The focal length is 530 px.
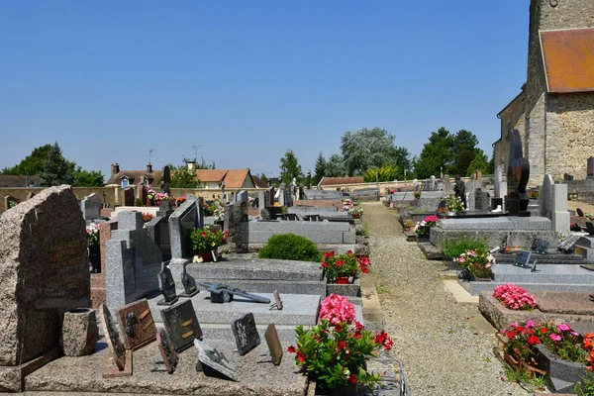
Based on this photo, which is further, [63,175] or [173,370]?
[63,175]

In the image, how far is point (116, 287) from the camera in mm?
6742

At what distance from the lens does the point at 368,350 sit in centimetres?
429

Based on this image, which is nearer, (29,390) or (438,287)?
(29,390)

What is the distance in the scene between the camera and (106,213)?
2106 centimetres

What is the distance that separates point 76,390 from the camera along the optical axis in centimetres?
420

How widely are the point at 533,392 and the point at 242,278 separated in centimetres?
447

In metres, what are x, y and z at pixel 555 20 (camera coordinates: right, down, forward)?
(15.40, -10.57, 31.41)

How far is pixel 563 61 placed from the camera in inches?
1171

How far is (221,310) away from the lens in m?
6.44

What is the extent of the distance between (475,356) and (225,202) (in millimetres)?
19571

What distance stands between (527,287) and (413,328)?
255 centimetres

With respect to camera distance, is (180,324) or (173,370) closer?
(173,370)

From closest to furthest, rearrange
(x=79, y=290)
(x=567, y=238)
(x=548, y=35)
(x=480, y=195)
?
1. (x=79, y=290)
2. (x=567, y=238)
3. (x=480, y=195)
4. (x=548, y=35)

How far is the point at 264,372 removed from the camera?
4363 millimetres

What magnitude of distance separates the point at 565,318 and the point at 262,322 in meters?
3.89

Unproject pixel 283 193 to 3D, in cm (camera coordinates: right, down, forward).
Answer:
(-56, -19, 2217)

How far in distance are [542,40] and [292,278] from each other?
2889 centimetres

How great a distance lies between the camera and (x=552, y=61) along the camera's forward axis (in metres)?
29.7

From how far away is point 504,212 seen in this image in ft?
48.3

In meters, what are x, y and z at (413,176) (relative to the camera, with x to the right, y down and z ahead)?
(13.56, -2.48, 61.53)

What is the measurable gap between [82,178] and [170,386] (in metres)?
60.4

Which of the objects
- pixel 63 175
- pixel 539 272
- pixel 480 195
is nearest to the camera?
pixel 539 272
